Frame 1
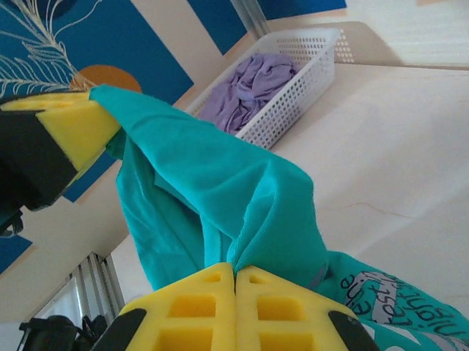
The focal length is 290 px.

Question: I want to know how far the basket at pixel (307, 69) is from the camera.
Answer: Around 53.5 cm.

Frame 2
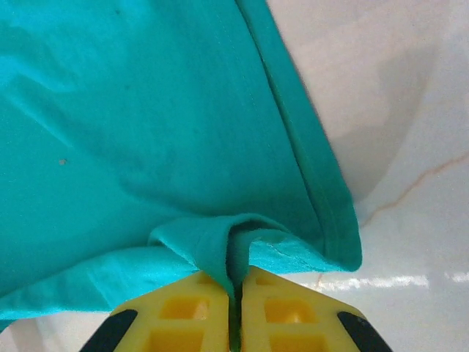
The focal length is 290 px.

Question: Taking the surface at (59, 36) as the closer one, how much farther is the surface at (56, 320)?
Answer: Around 15.0 cm.

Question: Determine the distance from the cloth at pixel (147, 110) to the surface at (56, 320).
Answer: Around 32.6 cm.

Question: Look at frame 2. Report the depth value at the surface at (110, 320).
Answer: Around 6.0 cm.

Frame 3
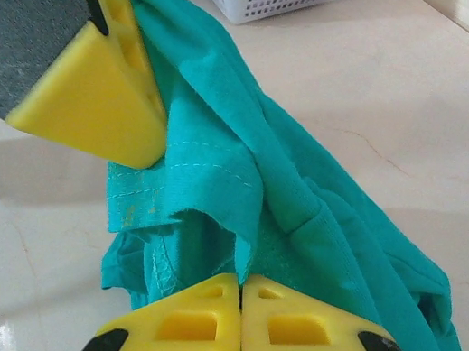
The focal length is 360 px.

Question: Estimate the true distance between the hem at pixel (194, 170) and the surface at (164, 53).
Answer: Around 3.7 cm.

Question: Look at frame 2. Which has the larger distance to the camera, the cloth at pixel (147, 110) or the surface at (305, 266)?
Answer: The cloth at pixel (147, 110).

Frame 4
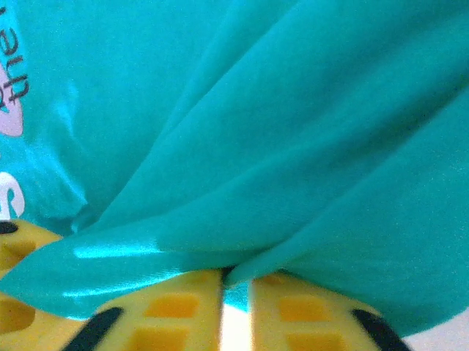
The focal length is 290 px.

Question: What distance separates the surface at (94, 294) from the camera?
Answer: Around 8.8 cm.

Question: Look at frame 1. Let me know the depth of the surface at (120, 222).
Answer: Around 74.4 cm.

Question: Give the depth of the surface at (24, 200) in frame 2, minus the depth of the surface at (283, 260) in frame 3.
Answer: 18.2 cm.

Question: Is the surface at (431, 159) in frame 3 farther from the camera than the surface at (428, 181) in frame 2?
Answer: Yes.

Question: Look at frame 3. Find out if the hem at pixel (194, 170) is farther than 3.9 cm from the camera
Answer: Yes.

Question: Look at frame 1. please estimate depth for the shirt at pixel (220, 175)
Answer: Around 11.5 cm.

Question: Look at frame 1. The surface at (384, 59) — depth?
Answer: Around 57.7 cm.

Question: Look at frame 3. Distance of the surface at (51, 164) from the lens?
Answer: Around 35.8 cm.

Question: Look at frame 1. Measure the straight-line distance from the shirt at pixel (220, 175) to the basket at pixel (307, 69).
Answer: Around 48.6 cm.

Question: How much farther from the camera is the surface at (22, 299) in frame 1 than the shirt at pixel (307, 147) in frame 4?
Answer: 60.1 cm.

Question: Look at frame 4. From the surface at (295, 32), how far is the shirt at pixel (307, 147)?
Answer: Around 3.2 cm.

